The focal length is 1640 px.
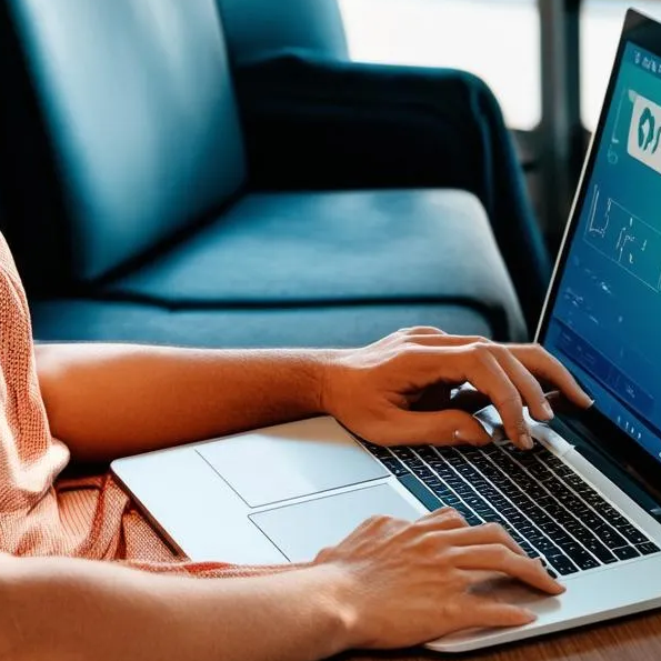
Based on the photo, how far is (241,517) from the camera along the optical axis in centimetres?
121

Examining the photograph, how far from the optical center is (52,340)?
2.18 meters

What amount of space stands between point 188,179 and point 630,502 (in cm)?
149

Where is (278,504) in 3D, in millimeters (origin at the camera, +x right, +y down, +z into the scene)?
(-39, 130, 1218)

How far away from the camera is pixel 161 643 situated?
98 centimetres

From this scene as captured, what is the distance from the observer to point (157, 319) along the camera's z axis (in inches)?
88.3

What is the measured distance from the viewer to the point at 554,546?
3.66 feet

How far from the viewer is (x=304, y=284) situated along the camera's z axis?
2.34 metres

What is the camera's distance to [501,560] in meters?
1.03

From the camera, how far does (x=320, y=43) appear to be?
3019mm

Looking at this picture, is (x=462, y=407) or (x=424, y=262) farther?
(x=424, y=262)

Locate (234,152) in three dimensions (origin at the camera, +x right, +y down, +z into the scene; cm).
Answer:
(-16, -30, 276)

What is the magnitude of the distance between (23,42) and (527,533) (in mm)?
1320

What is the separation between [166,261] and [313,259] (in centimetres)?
22

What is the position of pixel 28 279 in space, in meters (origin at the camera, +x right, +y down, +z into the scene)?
(-0.43, -0.07, 2.36)

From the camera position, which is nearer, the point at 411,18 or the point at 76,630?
the point at 76,630

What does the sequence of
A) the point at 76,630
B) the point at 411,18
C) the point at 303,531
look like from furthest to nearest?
the point at 411,18 → the point at 303,531 → the point at 76,630

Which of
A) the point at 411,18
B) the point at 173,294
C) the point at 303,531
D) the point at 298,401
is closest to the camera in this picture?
the point at 303,531

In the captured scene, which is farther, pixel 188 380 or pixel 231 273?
pixel 231 273

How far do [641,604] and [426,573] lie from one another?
14 centimetres

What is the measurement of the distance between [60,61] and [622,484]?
1.29 metres

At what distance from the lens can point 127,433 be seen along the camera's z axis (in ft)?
4.78

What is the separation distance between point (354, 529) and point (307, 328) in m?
1.05
